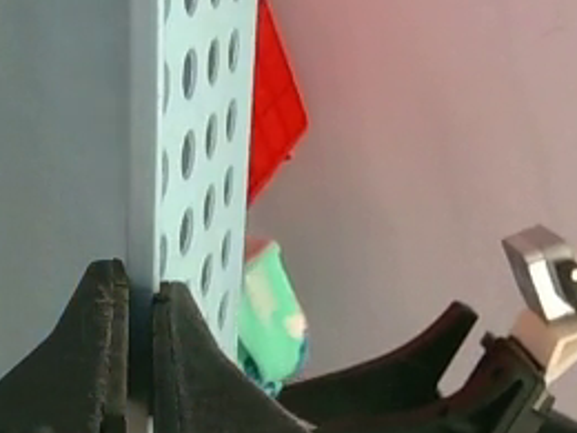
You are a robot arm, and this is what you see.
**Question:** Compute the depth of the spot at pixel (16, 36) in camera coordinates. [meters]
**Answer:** 0.201 meters

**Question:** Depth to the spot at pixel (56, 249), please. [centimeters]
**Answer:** 21.6 centimeters

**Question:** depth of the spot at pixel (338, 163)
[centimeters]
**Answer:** 83.9 centimeters

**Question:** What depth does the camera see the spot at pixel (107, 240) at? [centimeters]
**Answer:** 21.3 centimeters

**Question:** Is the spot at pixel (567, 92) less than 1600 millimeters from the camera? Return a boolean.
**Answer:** True

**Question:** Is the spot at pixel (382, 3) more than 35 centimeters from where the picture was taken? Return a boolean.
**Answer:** True

